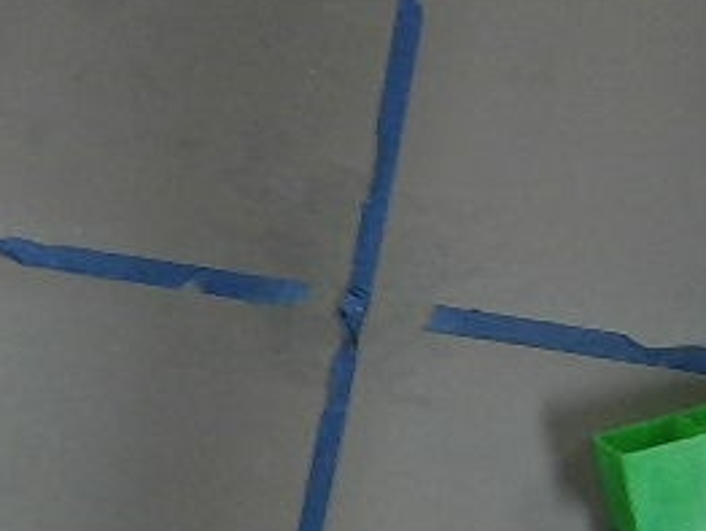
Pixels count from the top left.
(1) Is the camera more than 0.21 meters away from the spot at column 243, row 114?
Solution: yes
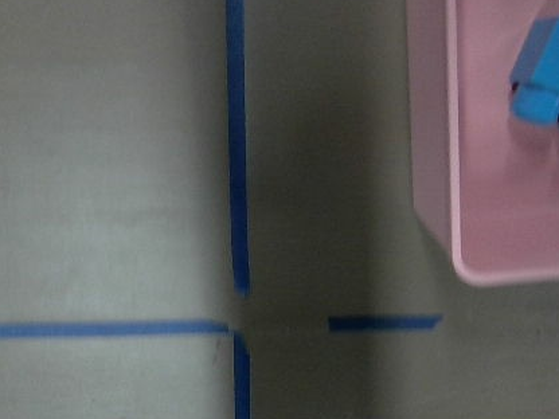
(2) Is the camera more than 0.2 meters away from the spot at column 165, row 246?
Solution: yes
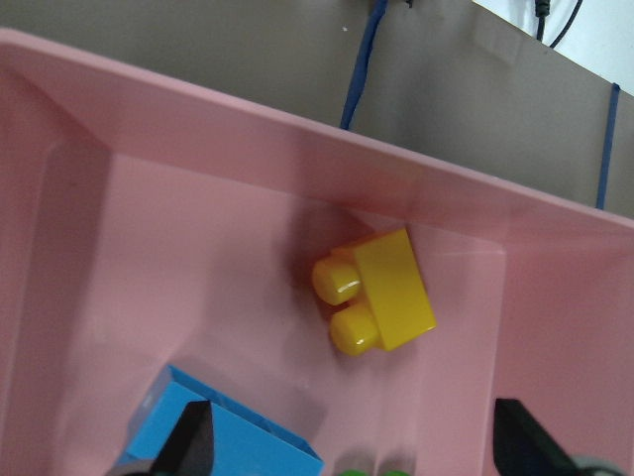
(3) Is the camera more than 0.5 meters away from the spot at column 129, row 237?
Solution: no
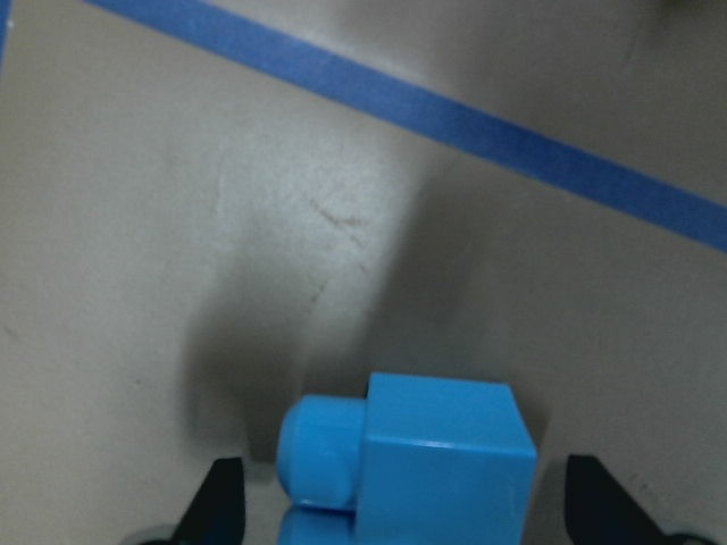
(4) Is the camera more than 0.27 meters away from the spot at column 302, row 422?
Solution: no
